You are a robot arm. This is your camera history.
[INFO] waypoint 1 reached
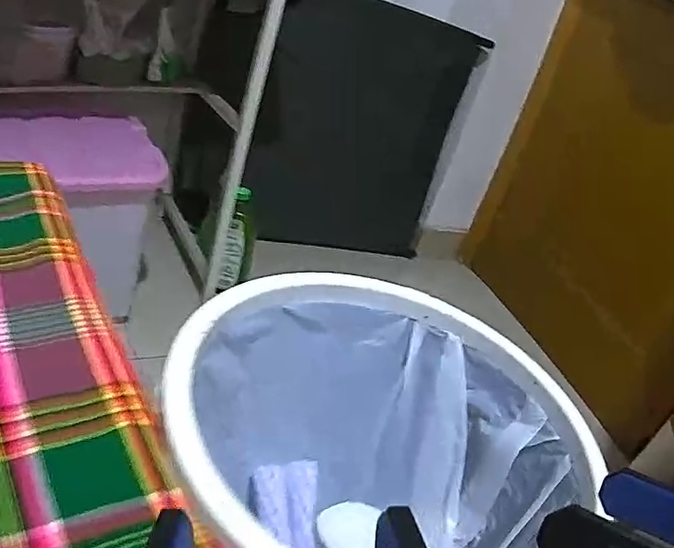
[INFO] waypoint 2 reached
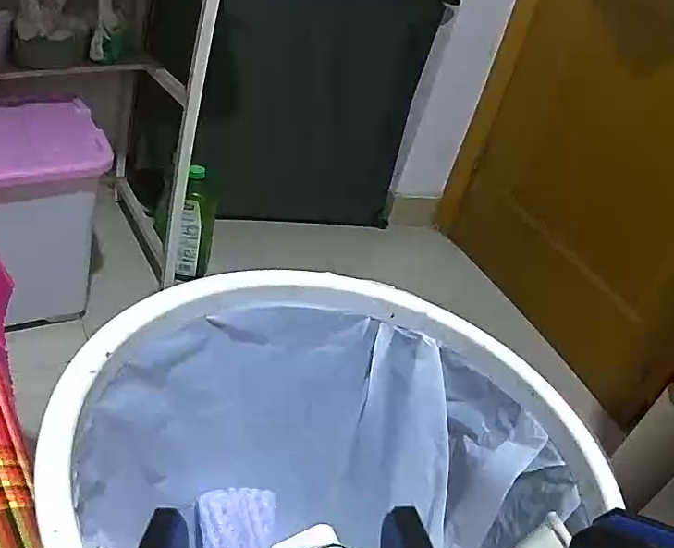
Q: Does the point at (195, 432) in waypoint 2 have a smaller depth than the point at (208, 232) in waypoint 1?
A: Yes.
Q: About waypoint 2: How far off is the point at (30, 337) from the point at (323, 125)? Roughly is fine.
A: 0.8m.
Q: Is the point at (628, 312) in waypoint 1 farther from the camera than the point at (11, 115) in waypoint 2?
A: Yes.
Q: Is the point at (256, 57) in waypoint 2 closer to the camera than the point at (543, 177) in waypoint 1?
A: Yes.
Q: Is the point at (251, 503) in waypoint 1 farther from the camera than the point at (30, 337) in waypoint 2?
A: No.
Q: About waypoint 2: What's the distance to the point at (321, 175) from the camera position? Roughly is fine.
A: 1.4m.
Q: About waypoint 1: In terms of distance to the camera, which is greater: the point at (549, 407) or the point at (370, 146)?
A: The point at (370, 146).
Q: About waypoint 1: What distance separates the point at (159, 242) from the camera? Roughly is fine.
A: 1.3m.
